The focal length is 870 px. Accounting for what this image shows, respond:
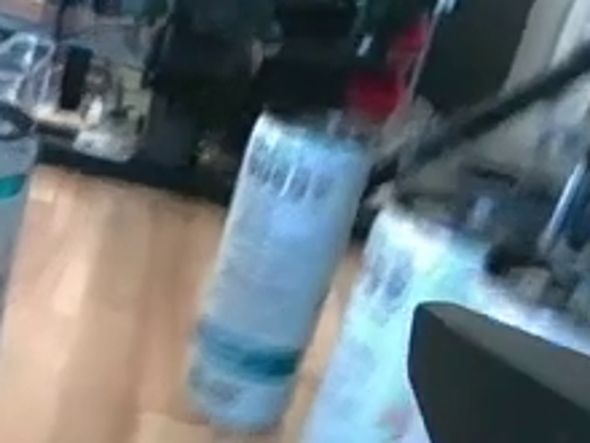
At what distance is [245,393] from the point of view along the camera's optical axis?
1.432 ft

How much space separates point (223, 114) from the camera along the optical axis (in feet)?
2.480

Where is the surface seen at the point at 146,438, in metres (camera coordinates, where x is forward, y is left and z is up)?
(0.407, 0.070, -0.102)

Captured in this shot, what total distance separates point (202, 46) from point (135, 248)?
0.649 ft

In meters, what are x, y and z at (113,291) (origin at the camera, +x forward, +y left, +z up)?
(0.535, 0.113, -0.044)

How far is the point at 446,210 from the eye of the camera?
0.340 metres

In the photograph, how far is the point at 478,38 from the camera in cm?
397.9

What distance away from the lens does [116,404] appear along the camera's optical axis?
424 mm

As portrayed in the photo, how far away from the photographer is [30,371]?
0.424m

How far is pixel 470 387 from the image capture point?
0.333 ft

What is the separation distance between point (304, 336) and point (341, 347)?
92 millimetres

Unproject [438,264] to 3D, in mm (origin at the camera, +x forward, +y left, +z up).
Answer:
(312, -46, -14)

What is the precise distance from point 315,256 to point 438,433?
30.7 cm

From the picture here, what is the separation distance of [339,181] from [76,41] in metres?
1.420

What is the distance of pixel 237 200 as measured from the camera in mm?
418

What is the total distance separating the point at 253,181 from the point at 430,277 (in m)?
0.120

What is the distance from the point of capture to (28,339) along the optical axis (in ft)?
1.486

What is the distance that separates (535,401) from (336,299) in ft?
1.740
